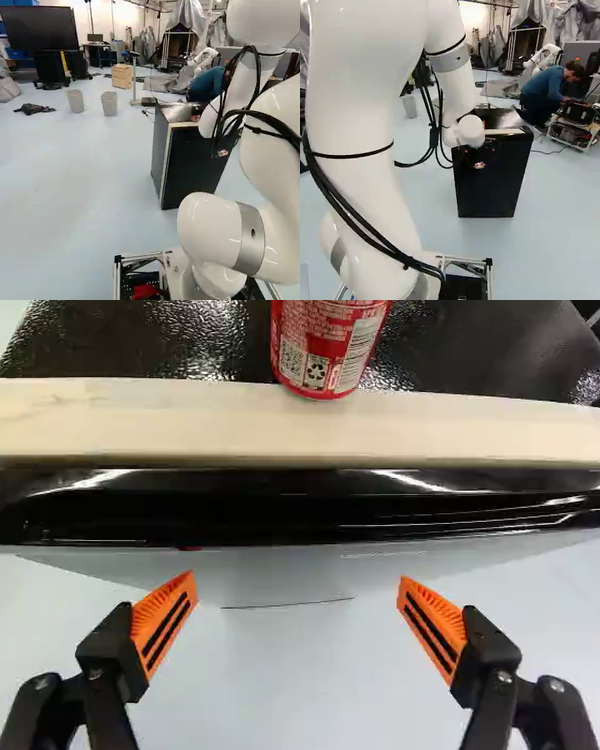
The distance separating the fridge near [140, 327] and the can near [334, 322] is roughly 13.7 cm.
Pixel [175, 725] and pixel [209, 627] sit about 26.1 cm from each other.
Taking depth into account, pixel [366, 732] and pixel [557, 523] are 86.0 cm apart.
